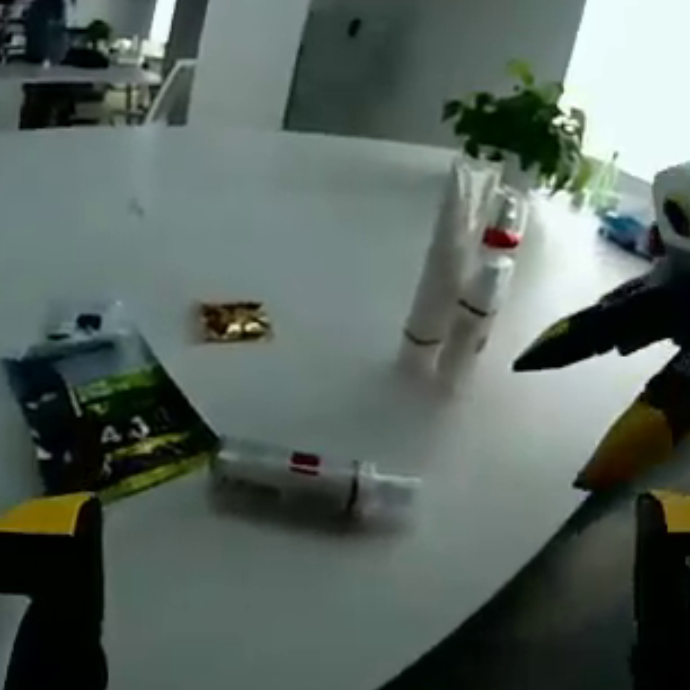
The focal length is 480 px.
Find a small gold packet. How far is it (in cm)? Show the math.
Pixel: (228, 323)
Edges: (201, 322), (269, 322)
Span in the image = 269 - 201 = 68 px
Real span ≈ 6.1 cm
Depth = focal length * real span / span in the image = 480 * 6.1 / 68 = 43.1 cm
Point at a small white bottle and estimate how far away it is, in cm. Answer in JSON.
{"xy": [483, 294], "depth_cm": 35.7}
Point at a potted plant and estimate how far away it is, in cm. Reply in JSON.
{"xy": [524, 127], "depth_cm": 106.1}
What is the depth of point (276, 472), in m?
0.248
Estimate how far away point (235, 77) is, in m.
2.786
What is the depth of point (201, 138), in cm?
105.2
